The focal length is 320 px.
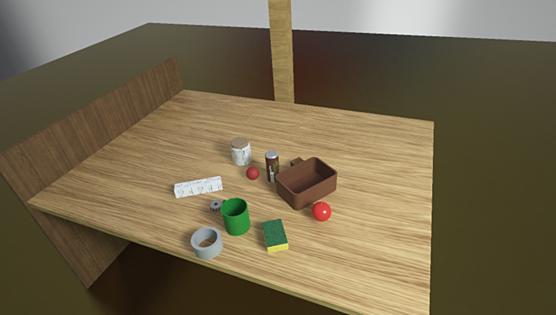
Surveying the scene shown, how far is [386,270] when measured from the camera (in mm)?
971

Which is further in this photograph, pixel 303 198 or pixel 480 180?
pixel 480 180

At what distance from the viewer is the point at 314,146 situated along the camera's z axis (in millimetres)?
1522

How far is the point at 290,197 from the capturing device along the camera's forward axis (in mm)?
1180

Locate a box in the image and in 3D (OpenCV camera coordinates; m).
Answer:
[198,187], at (-0.318, 0.119, 1.277)

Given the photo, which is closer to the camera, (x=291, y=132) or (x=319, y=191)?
(x=319, y=191)

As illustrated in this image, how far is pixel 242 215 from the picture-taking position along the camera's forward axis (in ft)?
3.51

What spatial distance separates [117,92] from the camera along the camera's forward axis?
5.411ft

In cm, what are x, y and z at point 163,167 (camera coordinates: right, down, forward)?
(-52.2, 4.3, 145.9)

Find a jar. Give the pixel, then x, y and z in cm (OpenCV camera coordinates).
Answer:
(240, 151), at (-15.9, -2.7, 137.6)

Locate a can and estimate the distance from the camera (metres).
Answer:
[272, 165], 1.265 metres

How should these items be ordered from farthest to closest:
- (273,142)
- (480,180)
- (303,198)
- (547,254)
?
(480,180) → (547,254) → (273,142) → (303,198)

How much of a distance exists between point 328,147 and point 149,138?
92.0 cm

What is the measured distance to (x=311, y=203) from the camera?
3.985 feet

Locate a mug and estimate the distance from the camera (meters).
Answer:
[238, 222], 1.074 meters

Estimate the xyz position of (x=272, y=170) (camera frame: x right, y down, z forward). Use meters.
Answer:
(-0.022, 0.051, 1.281)

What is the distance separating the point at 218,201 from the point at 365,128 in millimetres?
837

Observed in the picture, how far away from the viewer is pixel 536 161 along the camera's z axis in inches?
90.43

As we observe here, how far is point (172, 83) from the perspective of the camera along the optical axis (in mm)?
2021

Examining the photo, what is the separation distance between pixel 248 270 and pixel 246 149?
54.8cm

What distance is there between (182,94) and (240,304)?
130.9cm
